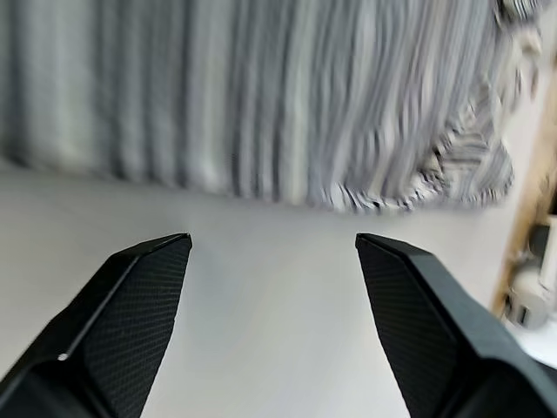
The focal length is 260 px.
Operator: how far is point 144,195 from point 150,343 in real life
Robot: 4.7 centimetres
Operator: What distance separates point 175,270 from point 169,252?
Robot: 0.8 centimetres
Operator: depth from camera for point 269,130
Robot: 10.2 centimetres
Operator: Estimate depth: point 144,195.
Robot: 9.0 centimetres
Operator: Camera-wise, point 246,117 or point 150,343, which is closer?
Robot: point 150,343
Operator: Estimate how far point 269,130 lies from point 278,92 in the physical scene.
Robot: 1.4 centimetres
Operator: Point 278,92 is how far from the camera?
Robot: 9.9 centimetres
